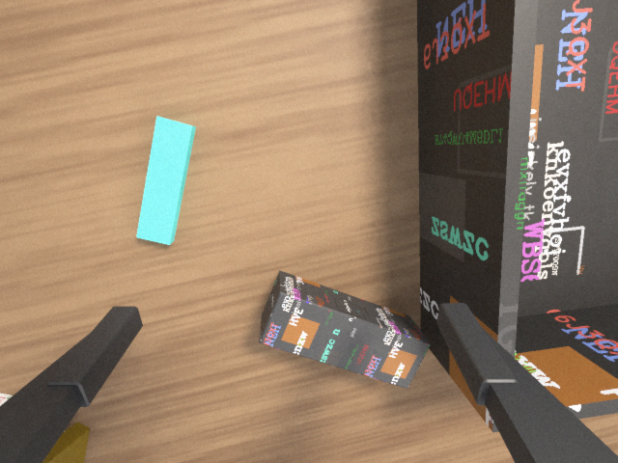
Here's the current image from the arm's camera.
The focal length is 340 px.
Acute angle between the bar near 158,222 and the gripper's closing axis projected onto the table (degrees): 74°
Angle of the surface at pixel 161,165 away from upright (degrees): 90°
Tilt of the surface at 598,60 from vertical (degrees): 90°
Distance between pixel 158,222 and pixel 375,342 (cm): 13 centimetres
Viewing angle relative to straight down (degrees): 15°
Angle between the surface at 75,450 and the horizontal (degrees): 70°
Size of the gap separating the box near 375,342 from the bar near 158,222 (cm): 6 centimetres
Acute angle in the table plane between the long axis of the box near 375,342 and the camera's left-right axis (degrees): 22°
